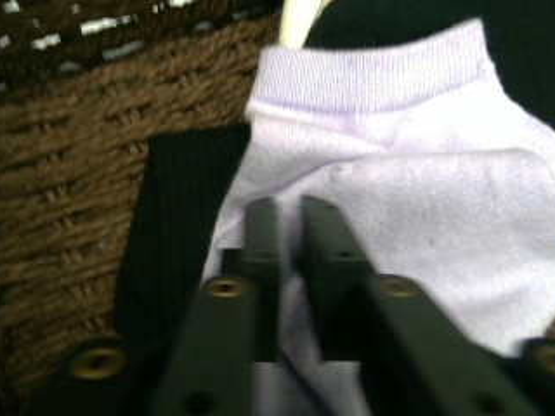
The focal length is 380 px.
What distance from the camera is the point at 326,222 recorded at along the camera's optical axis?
85 mm

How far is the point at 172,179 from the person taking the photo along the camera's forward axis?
11.7 centimetres

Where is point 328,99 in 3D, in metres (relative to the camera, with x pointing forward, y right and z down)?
(0.097, 0.013, -0.028)

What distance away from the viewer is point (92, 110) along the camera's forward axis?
128mm

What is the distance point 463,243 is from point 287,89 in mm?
57

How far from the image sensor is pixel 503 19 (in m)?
0.121

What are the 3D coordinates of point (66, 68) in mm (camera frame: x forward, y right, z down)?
(129, -76, -50)

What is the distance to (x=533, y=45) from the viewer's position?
0.121 m

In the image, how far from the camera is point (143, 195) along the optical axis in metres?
0.121

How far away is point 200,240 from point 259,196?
22 mm

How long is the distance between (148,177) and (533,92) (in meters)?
0.123

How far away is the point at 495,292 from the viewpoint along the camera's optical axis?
0.306ft

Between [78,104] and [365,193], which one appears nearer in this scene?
[365,193]

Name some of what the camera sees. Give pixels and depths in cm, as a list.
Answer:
- lilac sock (436, 200): 9.1 cm

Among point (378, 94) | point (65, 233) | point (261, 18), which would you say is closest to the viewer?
point (378, 94)

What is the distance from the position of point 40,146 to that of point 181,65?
0.186ft

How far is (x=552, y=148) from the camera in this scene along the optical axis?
98 millimetres

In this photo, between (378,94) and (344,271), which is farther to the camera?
(378,94)
